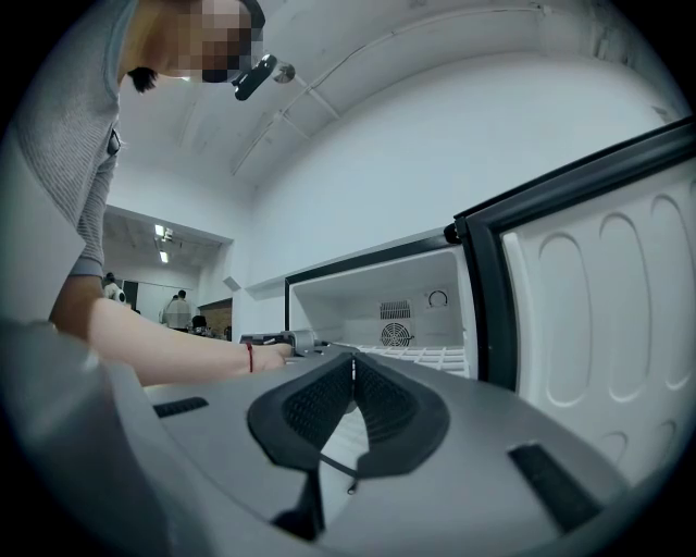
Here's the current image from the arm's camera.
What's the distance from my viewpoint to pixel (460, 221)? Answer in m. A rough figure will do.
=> approximately 0.16 m
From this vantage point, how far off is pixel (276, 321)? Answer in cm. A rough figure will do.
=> approximately 166 cm
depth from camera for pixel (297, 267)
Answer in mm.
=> approximately 1330 mm
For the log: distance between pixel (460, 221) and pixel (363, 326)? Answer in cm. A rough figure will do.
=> approximately 41 cm
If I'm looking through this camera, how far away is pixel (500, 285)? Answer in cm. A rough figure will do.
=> approximately 12 cm
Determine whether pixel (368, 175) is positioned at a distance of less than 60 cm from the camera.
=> no
